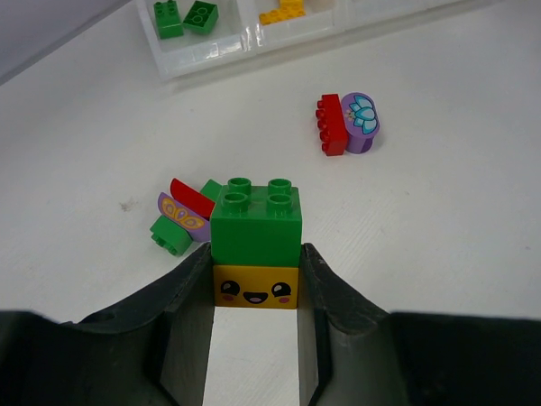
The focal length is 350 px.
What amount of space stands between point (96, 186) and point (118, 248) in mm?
80

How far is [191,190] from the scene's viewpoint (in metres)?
0.351

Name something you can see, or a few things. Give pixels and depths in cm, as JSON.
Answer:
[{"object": "yellow smiley brick", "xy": [256, 286], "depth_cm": 12.8}]

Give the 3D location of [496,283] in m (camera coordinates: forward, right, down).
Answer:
(0.344, 0.222, 0.080)

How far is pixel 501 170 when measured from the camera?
398 millimetres

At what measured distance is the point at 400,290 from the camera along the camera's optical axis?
13.43 inches

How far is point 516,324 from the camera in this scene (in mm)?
34

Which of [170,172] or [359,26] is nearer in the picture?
[170,172]

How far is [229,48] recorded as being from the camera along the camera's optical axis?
0.425m

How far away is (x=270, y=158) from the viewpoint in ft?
1.322

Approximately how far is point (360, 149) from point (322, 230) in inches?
4.10

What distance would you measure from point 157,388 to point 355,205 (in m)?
0.332

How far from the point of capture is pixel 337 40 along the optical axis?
47.9 cm

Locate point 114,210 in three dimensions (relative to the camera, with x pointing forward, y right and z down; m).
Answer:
(0.375, -0.168, 0.008)

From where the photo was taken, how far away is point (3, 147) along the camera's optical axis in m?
0.408

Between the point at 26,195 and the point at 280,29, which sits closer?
the point at 26,195

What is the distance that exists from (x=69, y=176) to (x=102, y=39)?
214 millimetres

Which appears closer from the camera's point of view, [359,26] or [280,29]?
[280,29]
